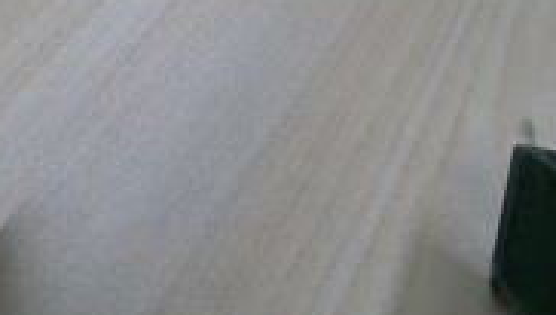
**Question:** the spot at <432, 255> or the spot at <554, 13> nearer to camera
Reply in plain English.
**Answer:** That would be the spot at <432, 255>.

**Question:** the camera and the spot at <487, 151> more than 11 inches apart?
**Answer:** No

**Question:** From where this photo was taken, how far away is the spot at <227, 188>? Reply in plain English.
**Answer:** Roughly 4.4 inches.

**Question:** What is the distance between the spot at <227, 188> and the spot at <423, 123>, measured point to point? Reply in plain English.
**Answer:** approx 1.5 inches

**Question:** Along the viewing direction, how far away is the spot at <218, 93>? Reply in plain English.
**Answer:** Maybe 4.7 inches.

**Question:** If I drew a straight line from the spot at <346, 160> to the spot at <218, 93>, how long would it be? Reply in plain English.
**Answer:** Roughly 1.0 inches.

